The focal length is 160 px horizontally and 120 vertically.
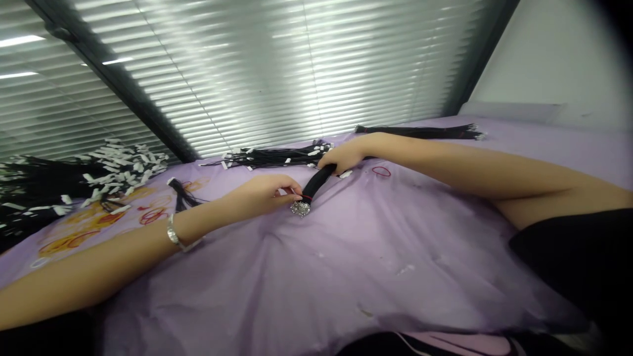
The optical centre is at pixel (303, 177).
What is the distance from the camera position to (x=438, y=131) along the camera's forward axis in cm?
44.2

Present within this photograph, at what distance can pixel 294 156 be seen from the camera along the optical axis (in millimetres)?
444

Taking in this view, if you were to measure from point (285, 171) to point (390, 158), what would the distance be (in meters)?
0.23

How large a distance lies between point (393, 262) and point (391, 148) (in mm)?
187

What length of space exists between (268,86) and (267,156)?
298 mm

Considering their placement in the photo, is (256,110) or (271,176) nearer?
(271,176)

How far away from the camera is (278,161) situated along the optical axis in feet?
1.45

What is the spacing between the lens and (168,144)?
0.54 meters

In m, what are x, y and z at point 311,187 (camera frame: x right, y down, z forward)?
(0.014, 0.023, 0.278)

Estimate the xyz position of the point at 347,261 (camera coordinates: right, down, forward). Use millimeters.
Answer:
(48, 122, 170)

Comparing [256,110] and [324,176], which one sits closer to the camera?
[324,176]

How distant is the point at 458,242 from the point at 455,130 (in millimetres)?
430

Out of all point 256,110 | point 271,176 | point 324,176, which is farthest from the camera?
point 256,110

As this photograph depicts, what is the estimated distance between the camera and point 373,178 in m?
0.29

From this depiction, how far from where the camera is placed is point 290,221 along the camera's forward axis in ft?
0.79

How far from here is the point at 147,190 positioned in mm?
424

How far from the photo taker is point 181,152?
0.57 m

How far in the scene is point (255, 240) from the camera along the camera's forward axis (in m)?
0.22

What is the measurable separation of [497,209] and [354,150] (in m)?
0.21

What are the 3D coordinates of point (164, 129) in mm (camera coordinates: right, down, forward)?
(-461, -211, 515)

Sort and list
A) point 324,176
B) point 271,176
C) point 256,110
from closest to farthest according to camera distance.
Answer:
point 271,176 < point 324,176 < point 256,110

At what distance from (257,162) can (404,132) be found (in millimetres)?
480
